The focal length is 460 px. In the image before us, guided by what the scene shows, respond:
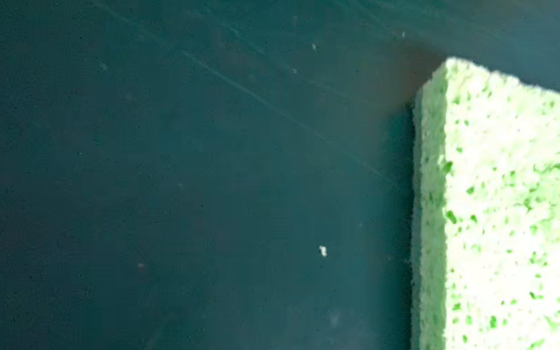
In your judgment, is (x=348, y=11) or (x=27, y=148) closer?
(x=27, y=148)

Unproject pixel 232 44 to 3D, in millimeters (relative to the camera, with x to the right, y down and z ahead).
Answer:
(-9, -27, 128)

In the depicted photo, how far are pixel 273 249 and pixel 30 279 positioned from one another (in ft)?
0.156

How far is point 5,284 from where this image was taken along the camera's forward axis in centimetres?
10.7

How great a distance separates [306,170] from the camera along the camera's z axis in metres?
0.125

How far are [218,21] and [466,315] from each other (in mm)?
88

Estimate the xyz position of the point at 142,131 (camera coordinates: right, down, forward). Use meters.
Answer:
(-0.028, -0.007, 0.119)

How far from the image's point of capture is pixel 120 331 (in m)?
0.108

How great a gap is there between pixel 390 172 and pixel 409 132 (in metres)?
0.013

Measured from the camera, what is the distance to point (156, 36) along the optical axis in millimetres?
124

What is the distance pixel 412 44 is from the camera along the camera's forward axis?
0.140 metres

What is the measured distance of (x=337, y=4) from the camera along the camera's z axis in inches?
5.38

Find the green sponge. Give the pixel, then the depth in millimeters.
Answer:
(521, 302), 108 millimeters

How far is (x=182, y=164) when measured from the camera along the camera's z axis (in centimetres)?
11.9

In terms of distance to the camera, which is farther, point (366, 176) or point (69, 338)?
point (366, 176)

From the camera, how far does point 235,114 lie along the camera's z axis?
0.124m

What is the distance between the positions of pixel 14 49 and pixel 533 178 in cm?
11.9

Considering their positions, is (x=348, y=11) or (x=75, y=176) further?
(x=348, y=11)
